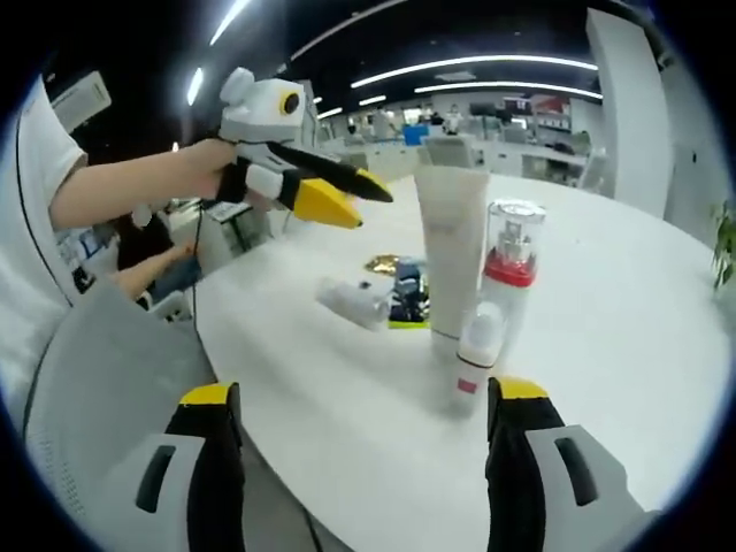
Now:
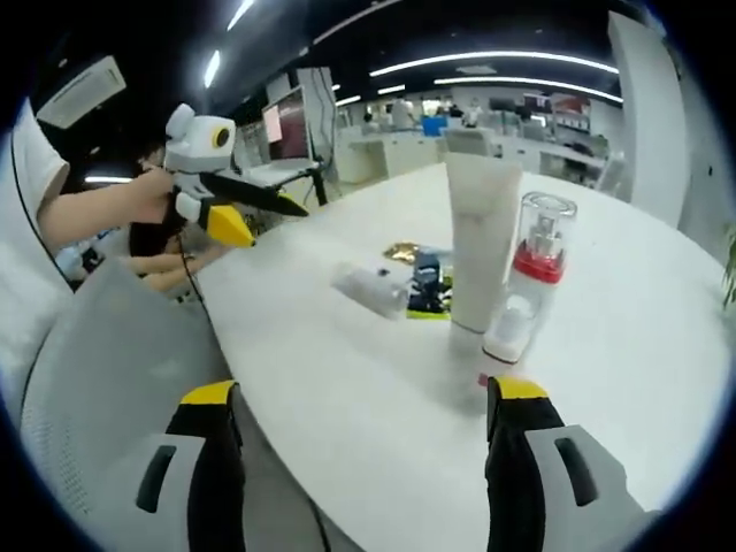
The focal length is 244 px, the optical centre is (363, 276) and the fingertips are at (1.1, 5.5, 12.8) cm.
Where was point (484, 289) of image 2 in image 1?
[458, 296]
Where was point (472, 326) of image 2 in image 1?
[450, 333]
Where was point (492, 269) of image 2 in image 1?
[465, 277]
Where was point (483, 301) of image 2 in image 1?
[459, 309]
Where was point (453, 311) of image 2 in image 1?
[431, 319]
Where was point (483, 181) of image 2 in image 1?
[452, 191]
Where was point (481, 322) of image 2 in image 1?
[456, 329]
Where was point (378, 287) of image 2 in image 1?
[360, 300]
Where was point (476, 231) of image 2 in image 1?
[448, 241]
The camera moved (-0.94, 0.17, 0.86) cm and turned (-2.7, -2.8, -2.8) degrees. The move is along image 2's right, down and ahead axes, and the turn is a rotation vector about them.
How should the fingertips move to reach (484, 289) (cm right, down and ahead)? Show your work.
Match in image 1: (458, 296)
Lens distortion: too large to triangulate
Depth ≈ 18.5 cm
Right of the camera ≈ 10.0 cm
Down from the camera ≈ 1.0 cm
From the fingertips = (right, down, depth) - fingertips = (10.0, 1.0, 18.5) - (1.1, 5.5, 12.8) = (8.9, -4.5, 5.7) cm
Between the fingers? no
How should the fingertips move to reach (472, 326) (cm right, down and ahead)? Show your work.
Match in image 1: (450, 333)
Lens distortion: too large to triangulate
Depth ≈ 20.9 cm
Right of the camera ≈ 10.1 cm
Down from the camera ≈ 4.6 cm
From the fingertips = (right, down, depth) - fingertips = (10.1, 4.6, 20.9) - (1.1, 5.5, 12.8) = (9.0, -0.9, 8.1) cm
Between the fingers? no
